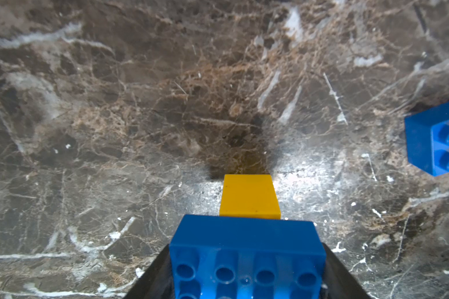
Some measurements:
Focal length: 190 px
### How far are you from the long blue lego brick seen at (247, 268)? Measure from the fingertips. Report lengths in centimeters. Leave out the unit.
1.5

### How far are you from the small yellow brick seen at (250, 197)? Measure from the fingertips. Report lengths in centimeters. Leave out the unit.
2.7

